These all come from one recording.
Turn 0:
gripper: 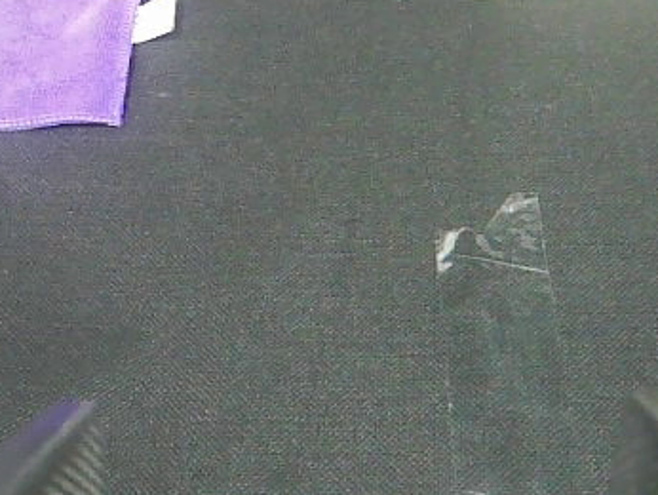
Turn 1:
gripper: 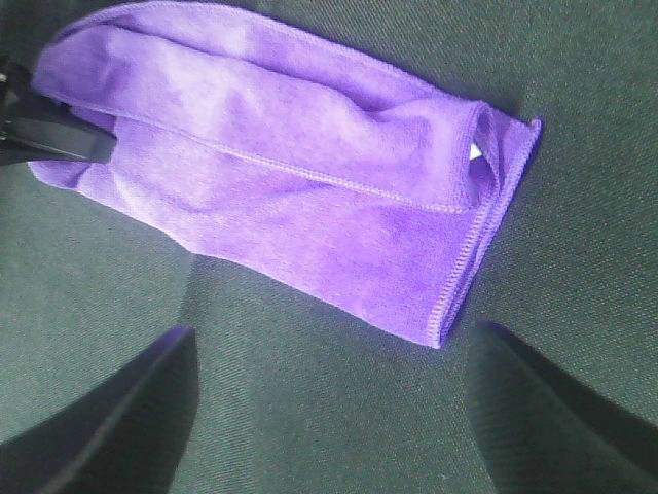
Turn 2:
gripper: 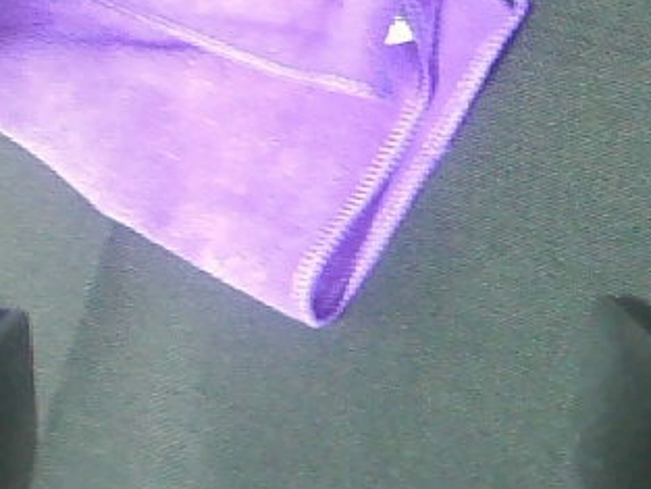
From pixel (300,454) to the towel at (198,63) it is 136mm.
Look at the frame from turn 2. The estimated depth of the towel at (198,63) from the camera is 349mm.
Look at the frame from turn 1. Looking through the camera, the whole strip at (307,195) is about 275mm away.
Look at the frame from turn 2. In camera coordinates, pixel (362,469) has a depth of 356mm.
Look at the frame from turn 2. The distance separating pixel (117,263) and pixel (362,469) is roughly 113mm.
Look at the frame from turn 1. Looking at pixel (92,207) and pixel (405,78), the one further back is pixel (92,207).
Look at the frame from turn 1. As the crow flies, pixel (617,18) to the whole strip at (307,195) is 163mm.
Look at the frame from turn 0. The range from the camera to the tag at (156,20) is 445mm.
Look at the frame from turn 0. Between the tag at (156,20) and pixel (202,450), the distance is 212mm.
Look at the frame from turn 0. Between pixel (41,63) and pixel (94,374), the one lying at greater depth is pixel (41,63).
